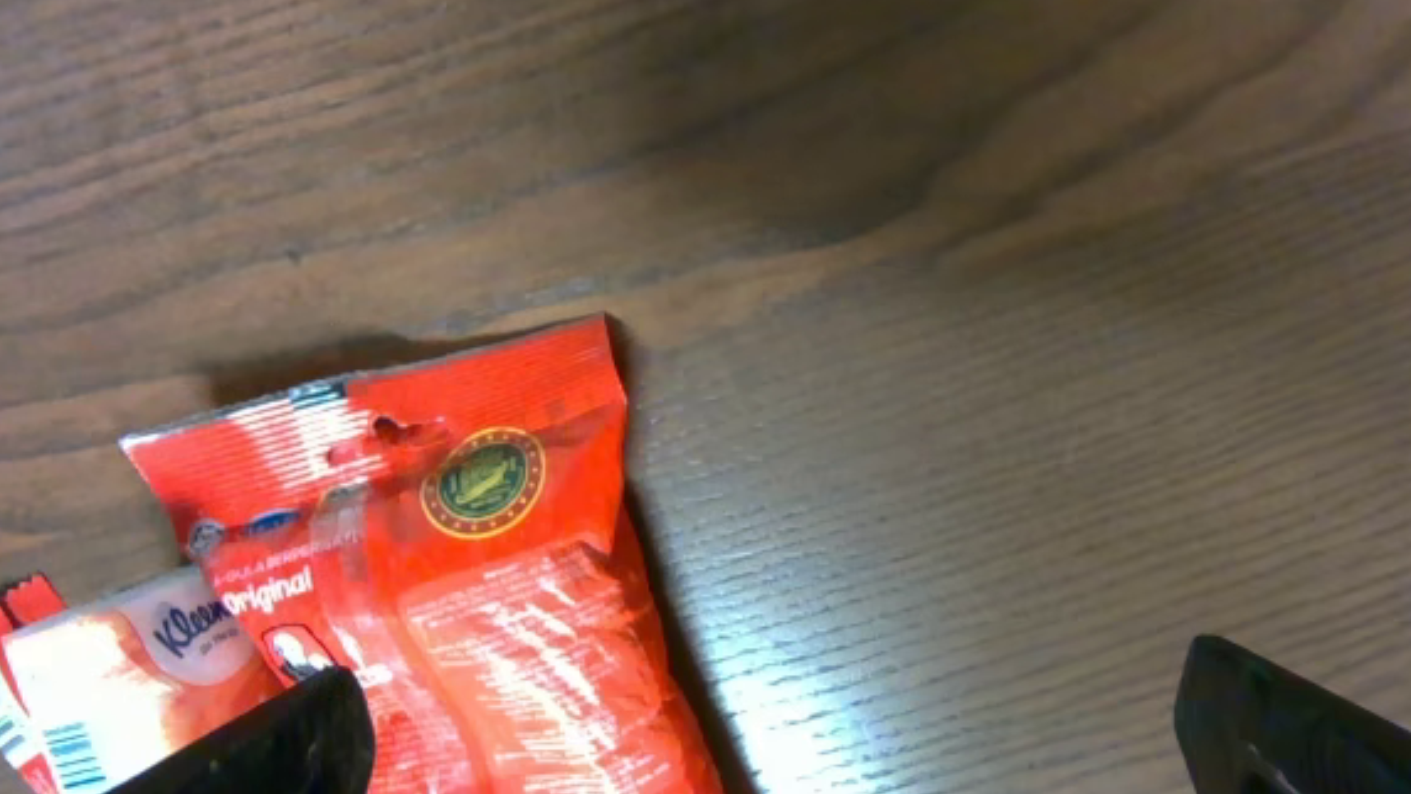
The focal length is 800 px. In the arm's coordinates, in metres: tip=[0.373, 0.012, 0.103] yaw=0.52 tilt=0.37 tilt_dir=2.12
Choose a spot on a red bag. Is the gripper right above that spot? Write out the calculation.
Red bag: at (393, 499)
Where the gripper would land: (762, 540)
Gap right in the image ≈ -0.083 m
Gap up in the image ≈ 0.014 m
Image right, in the arm's axes = (cos(yaw), sin(yaw)) = (cos(0.52), sin(0.52)) = (0.868, 0.497)
Image up, in the arm's axes = (-sin(yaw), cos(yaw)) = (-0.497, 0.868)
Move = gap right × image right + gap up × image up = -0.083 × (0.868, 0.497) + 0.014 × (-0.497, 0.868) = (-0.079, -0.029) m
New position = tip + move = (0.373, 0.012) + (-0.079, -0.029) = (0.294, -0.017) m
Distance to move = √((-0.079)² + (-0.029)²) = 0.084 m
Lined up (within 0.02 m)? 0.084 ≥ 0.02, so no
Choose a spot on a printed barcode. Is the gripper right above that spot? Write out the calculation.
Printed barcode: at (80, 770)
Where the gripper would land: (762, 540)
Gap right in the image ≈ -0.137 m
Gap up in the image ≈ -0.039 m
Image right, in the arm's axes = (cos(yaw), sin(yaw)) = (cos(0.52), sin(0.52)) = (0.868, 0.497)
Image up, in the arm's axes = (-sin(yaw), cos(yaw)) = (-0.497, 0.868)
Move = gap right × image right + gap up × image up = -0.137 × (0.868, 0.497) + (-0.039) × (-0.497, 0.868) = (-0.100, -0.102) m
New position = tip + move = (0.373, 0.012) + (-0.100, -0.102) = (0.273, -0.090) m
Distance to move = √((-0.100)² + (-0.102)²) = 0.143 m
Lined up (within 0.02 m)? 0.143 ≥ 0.02, so no
